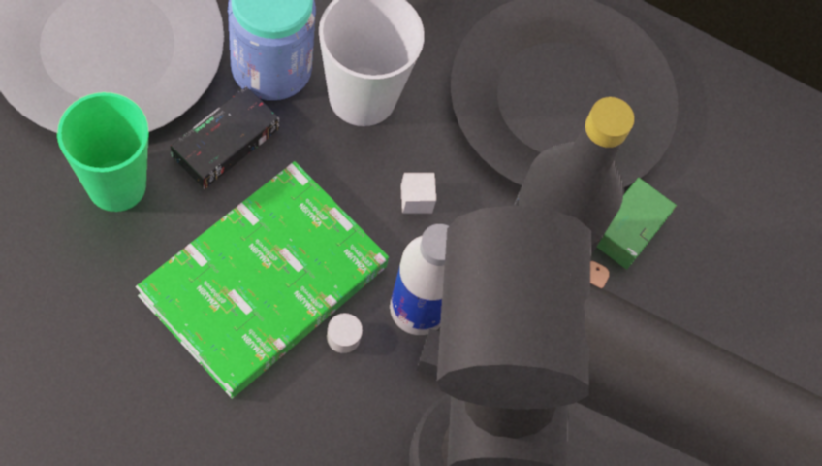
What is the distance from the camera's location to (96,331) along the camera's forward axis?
1.084 meters

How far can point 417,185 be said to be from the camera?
113.9 centimetres

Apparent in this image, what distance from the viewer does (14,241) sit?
110.8cm

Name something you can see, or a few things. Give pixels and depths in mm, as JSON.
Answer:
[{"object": "cube", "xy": [418, 192], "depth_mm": 1137}, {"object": "bottle", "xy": [421, 282], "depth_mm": 1011}]

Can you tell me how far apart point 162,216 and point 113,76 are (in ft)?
0.484

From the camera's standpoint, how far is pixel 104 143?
3.657 feet

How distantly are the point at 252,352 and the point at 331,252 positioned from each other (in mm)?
113

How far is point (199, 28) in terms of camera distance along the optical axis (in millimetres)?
1195

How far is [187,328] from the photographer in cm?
107.0

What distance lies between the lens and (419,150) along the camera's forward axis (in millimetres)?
1183

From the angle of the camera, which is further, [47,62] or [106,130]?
[47,62]

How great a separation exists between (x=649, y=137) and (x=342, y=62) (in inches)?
11.74

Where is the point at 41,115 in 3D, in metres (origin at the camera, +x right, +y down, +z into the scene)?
(-0.332, -0.106, 1.139)

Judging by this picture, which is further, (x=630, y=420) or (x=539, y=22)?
(x=539, y=22)

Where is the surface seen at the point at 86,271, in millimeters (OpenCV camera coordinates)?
(-282, 33, 1104)

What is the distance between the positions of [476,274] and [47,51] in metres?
0.636

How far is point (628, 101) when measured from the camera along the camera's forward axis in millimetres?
1222
